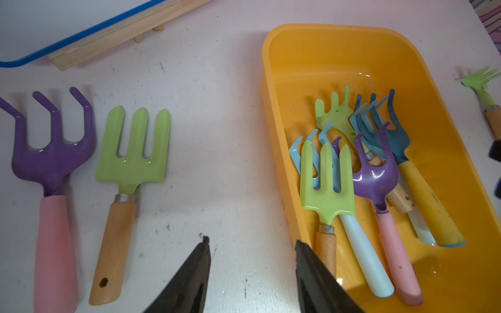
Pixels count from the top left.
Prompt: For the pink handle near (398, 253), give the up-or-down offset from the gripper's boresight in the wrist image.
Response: down 0.112 m

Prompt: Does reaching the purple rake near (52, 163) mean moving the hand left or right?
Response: left

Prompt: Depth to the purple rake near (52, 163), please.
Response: about 0.182 m

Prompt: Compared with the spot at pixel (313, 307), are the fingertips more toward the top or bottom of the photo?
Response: top

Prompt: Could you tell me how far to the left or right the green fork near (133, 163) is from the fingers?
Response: left 0.134 m

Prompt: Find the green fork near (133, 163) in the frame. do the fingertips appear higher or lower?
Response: lower

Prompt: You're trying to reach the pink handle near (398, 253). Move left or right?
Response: right

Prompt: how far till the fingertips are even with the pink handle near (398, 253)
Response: about 0.078 m

